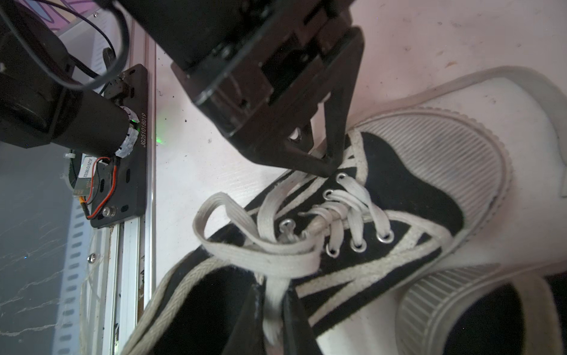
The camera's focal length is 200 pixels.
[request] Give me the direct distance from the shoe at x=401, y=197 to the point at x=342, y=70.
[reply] about 2.9 inches
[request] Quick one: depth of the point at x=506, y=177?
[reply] about 4.3 inches
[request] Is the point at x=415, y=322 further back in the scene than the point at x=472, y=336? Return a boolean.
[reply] true
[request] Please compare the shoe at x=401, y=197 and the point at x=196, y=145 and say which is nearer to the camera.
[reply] the shoe at x=401, y=197
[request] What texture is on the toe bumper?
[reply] Fine parallel ridges
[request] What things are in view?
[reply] Black and white lace-up shoes, black robot arm parts, some wires and a pale tabletop are in view.
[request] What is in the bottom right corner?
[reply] Part of a black and white shoe
